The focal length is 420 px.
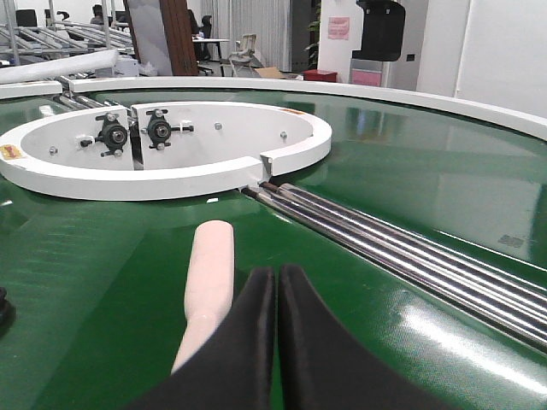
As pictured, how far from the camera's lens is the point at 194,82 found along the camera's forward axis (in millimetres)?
1634

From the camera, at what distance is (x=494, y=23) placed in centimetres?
308.1

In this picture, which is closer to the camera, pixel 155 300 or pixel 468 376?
pixel 468 376

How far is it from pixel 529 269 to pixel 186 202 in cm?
43.3

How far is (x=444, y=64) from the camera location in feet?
11.181

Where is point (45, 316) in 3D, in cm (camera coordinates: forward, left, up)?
(37.7, 20.1, -11.2)

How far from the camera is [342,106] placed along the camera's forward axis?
4.388 feet

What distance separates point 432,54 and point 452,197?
3.184m

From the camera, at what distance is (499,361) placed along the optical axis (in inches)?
13.14

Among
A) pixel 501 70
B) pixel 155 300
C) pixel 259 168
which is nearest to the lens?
pixel 155 300

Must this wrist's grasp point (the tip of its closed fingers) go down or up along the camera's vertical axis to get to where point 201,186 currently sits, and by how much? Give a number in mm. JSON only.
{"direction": "up", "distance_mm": 35}

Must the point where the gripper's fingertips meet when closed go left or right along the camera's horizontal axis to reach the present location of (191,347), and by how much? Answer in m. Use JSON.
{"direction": "left", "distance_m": 0.048}

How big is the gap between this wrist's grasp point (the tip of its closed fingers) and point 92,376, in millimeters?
259

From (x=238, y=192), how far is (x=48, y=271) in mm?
285

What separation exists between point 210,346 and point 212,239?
12.38 inches

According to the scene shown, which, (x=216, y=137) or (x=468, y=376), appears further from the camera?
(x=216, y=137)

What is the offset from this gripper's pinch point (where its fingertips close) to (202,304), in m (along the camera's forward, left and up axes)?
(0.178, 0.050, -0.051)

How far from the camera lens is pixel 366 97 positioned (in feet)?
4.845

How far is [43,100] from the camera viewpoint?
1.321 meters

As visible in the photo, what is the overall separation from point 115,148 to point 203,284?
0.793 meters

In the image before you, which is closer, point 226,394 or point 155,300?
point 226,394

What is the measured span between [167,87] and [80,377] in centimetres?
141.4

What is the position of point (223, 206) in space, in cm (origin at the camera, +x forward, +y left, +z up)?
(60.0, 7.0, -2.3)

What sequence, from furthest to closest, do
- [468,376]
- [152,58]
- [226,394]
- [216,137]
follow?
1. [152,58]
2. [216,137]
3. [468,376]
4. [226,394]

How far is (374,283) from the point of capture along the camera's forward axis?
16.97 inches

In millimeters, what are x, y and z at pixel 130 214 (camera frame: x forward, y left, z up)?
(566, 190, -33)

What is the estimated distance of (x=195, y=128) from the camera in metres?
1.129
